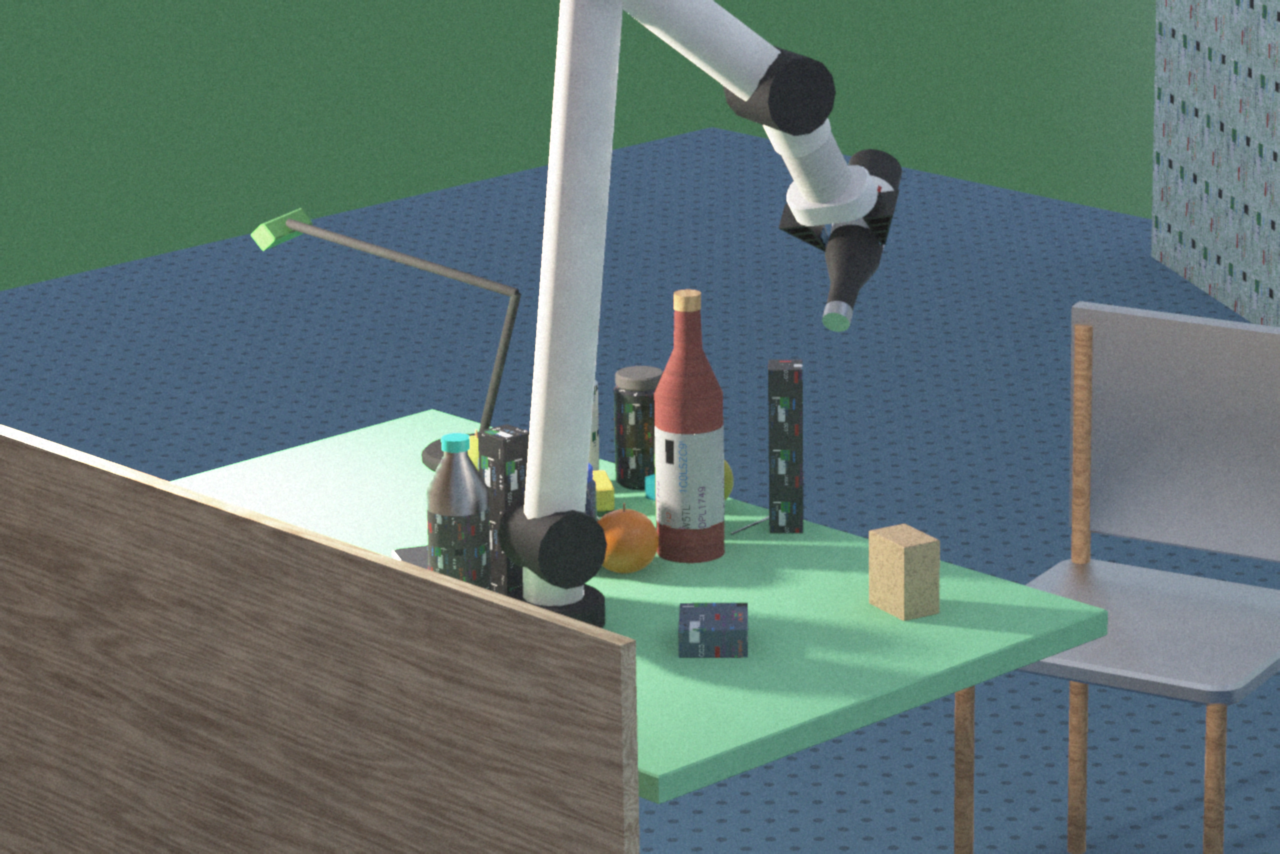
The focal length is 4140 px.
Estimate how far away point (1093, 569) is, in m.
6.05
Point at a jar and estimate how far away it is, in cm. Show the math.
Position in the image: (635, 425)
Edge pixels: (629, 488), (640, 366)
Size in pixels = sqrt((640 - 629)^2 + (488 - 366)^2) = 122 px
True size: about 14.4 cm
Distance = focal length * true size / size in pixels = 4140 * 14.4 / 122 = 488.7 cm
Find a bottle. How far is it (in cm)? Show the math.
Position in the image: (689, 445)
Edge pixels: (687, 290), (690, 562)
Size in pixels = sqrt((690 - 687)^2 + (562 - 290)^2) = 272 px
True size: about 30.7 cm
Distance = focal length * true size / size in pixels = 4140 * 30.7 / 272 = 467.3 cm
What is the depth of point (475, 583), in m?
4.44
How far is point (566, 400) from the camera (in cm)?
431.6
